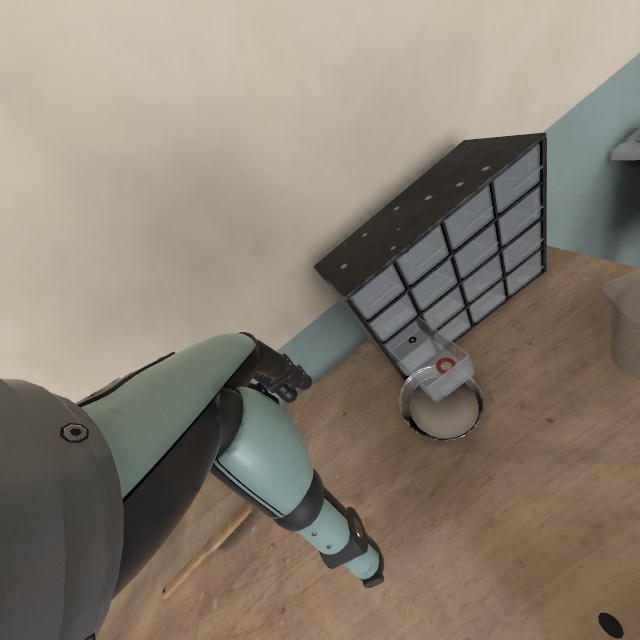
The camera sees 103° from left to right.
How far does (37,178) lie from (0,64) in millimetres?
118

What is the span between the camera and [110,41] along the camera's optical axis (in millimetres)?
315

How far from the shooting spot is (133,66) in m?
0.33

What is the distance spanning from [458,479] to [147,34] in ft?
2.59

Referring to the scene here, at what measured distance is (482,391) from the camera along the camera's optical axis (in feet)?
1.61

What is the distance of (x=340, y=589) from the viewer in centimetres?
42.7

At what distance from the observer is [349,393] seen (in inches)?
25.72

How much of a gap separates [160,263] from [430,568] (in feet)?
2.18

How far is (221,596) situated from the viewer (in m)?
0.52

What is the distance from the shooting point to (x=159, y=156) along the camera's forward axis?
38.3cm

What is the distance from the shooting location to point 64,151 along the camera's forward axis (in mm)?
347

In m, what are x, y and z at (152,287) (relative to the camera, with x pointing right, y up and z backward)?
(-0.311, 0.060, -0.470)

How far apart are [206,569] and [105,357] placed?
52.6 centimetres

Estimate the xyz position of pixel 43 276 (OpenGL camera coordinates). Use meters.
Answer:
(-0.444, 0.070, -0.407)

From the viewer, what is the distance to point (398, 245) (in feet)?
1.36

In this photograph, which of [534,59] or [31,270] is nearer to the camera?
[31,270]

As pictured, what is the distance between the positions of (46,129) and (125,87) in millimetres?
116

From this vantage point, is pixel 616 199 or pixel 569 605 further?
pixel 616 199

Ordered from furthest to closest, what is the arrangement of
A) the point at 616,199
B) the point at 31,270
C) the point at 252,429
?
the point at 616,199, the point at 31,270, the point at 252,429

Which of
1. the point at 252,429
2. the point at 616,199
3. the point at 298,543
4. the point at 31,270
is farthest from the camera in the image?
the point at 616,199

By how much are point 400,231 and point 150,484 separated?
1.518 feet

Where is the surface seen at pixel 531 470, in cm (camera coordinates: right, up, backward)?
(32.6, -23.2, -38.9)

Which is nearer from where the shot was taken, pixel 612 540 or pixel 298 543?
pixel 612 540
